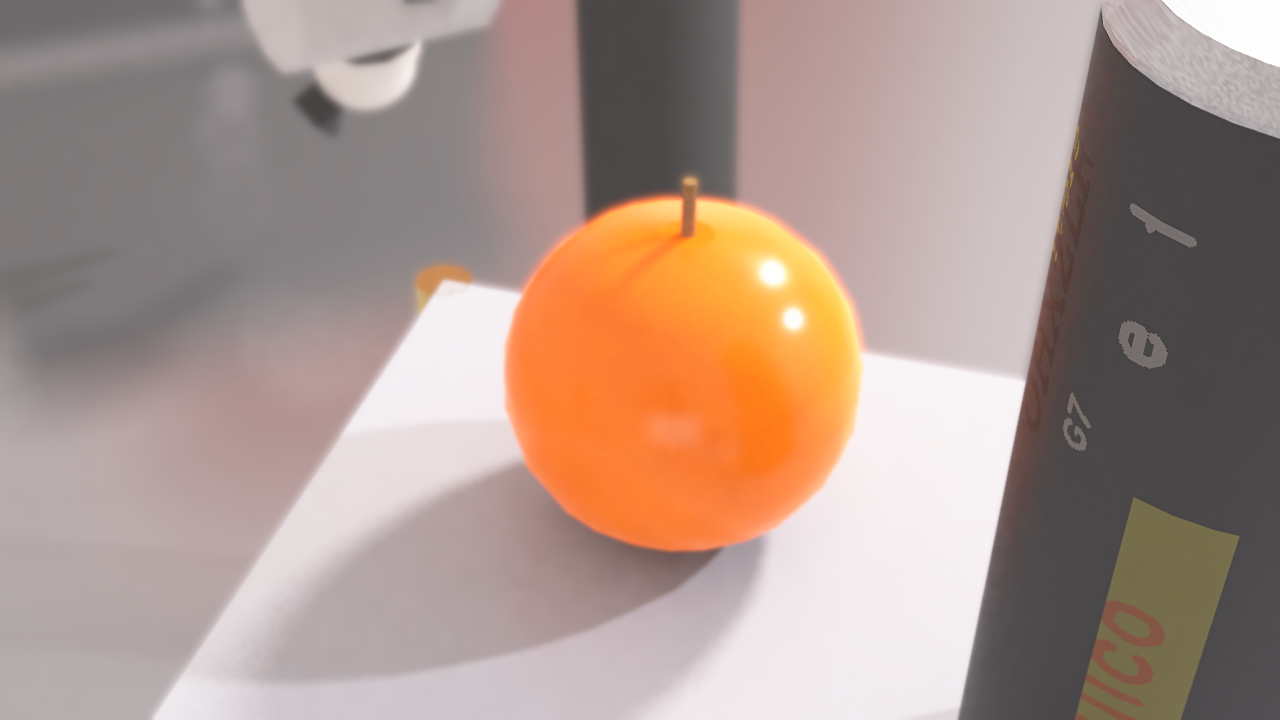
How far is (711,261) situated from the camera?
0.266 m

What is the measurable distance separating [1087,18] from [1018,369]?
59.5 centimetres

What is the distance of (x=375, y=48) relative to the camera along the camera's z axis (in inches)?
31.09

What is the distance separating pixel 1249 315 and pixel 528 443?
0.453 ft

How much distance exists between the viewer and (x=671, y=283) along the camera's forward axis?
0.862 feet

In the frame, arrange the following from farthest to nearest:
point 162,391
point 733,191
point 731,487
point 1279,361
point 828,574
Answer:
1. point 162,391
2. point 733,191
3. point 828,574
4. point 731,487
5. point 1279,361

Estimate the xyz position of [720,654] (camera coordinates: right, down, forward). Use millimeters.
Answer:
(13, 49, 275)

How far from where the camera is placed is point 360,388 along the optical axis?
1.107 metres

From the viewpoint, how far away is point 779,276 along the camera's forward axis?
0.268 metres

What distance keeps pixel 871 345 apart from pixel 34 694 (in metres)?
0.592

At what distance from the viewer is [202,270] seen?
121.7cm

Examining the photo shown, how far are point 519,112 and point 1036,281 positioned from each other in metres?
0.472

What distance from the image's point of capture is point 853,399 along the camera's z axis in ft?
0.907

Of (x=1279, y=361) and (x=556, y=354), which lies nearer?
(x=1279, y=361)

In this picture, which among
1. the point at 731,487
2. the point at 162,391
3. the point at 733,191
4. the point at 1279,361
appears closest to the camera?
the point at 1279,361

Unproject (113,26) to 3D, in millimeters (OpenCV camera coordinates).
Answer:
(-495, -313, 1541)

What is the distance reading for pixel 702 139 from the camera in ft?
2.373

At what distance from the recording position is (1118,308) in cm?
17.7

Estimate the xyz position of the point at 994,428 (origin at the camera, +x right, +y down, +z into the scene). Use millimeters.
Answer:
(70, 14, 324)

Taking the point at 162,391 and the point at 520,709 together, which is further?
the point at 162,391

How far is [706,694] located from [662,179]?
0.480 metres

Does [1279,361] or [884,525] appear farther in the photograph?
[884,525]

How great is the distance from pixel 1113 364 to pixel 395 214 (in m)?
1.136
